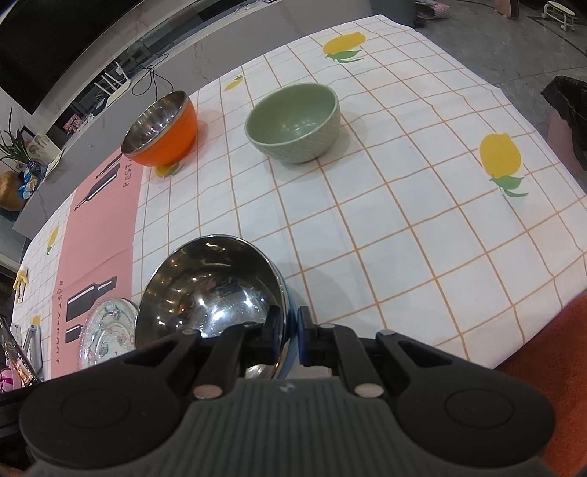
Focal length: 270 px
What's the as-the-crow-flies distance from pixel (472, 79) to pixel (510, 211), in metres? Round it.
0.21
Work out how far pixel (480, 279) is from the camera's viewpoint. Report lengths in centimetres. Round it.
17
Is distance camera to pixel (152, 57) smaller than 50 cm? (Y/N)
N
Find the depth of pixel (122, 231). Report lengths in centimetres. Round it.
36
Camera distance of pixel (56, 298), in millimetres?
393
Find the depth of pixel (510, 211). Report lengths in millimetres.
181
